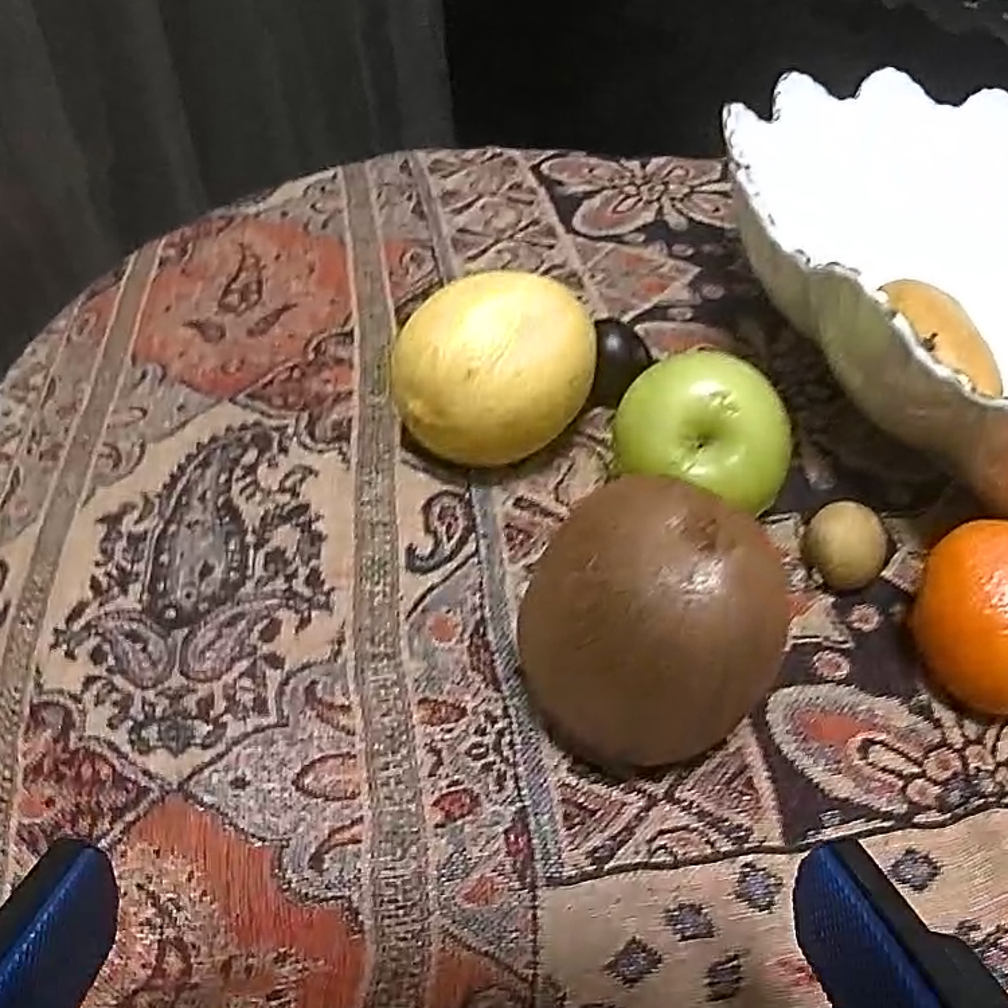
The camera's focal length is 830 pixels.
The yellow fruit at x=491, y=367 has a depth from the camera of 21 cm.
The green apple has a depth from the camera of 19 cm.
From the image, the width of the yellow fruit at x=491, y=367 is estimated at 6 cm.
